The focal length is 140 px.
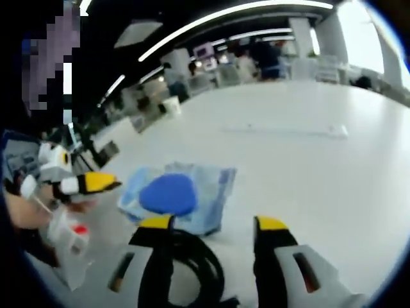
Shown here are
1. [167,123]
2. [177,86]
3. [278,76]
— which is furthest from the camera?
[177,86]

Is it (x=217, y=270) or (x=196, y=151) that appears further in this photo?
(x=196, y=151)

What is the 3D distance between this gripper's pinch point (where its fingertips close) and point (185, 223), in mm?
60

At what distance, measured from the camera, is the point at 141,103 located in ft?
13.372

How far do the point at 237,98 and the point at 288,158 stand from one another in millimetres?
435

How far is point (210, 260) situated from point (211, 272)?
0.044 ft

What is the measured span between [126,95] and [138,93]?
1.495 feet

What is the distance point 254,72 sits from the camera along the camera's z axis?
201.8cm

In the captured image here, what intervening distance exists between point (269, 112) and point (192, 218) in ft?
1.085

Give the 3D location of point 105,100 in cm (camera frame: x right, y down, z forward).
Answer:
(-368.2, -194.3, 337.1)

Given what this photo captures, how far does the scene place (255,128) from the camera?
298mm

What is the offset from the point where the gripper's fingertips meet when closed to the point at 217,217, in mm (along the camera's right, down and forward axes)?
(-5, 8, 4)

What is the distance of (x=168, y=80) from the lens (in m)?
2.833

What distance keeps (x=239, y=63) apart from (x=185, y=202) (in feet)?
7.715

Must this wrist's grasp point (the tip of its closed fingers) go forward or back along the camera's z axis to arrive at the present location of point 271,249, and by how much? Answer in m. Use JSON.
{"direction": "back", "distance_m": 0.069}

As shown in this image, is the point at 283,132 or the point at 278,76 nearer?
the point at 283,132

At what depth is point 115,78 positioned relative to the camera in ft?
10.510

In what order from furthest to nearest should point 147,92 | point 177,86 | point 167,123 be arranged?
point 147,92, point 177,86, point 167,123

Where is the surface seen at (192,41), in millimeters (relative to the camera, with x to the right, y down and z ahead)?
(-611, -3707, 3238)

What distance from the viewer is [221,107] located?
49.1 cm

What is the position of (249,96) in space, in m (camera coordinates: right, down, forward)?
(0.160, -0.250, 0.516)

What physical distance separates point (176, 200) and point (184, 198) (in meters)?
0.014

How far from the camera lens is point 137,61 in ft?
10.808

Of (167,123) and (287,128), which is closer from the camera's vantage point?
(287,128)

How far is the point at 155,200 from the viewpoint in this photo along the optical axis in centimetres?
19.3

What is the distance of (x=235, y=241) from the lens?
0.127 meters

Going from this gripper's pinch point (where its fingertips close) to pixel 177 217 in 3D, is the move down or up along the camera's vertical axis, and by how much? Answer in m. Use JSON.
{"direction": "down", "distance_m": 0.027}
